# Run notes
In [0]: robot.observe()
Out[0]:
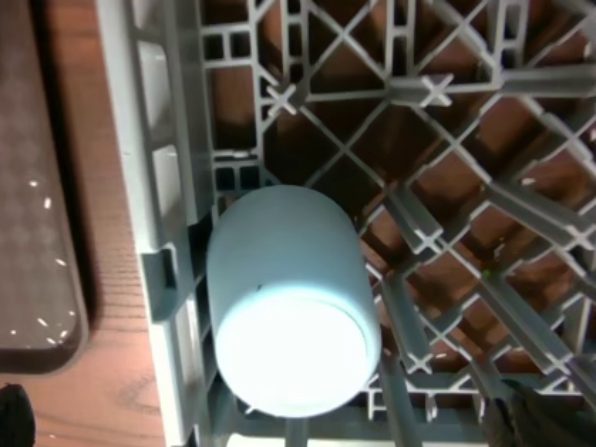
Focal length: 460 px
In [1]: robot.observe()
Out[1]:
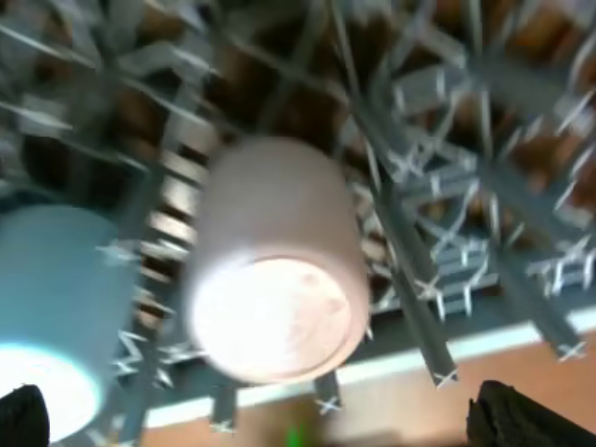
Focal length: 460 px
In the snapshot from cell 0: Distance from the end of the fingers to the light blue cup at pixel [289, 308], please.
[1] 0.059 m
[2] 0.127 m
1
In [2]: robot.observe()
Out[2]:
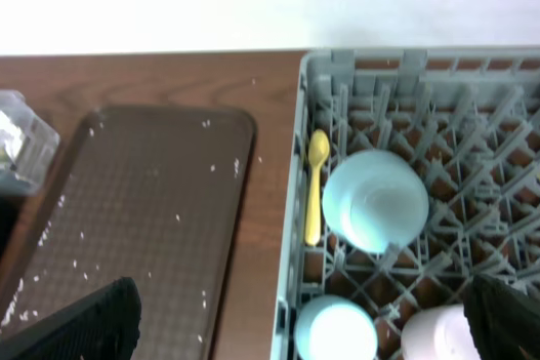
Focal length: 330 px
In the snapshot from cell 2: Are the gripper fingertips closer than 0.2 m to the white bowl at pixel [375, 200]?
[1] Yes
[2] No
2
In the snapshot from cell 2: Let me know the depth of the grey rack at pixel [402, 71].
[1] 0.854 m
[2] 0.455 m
2
